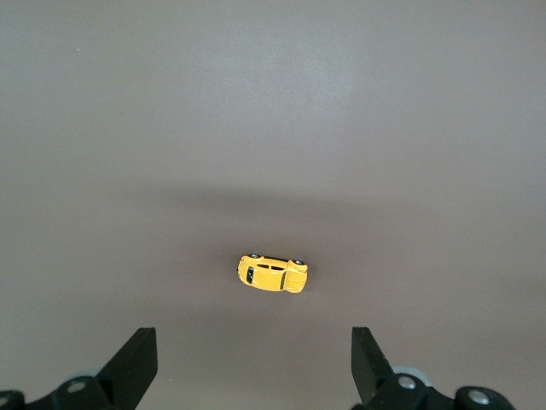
With 9 inches more along my pointing direction, would I still be short of the car?
Yes

